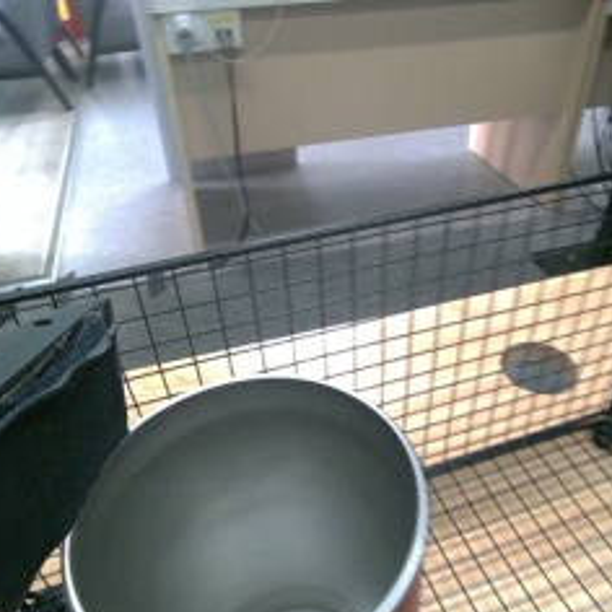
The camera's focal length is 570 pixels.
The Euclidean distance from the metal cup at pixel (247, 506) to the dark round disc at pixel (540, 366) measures 9.9 inches.
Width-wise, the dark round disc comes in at 2.0 inches.
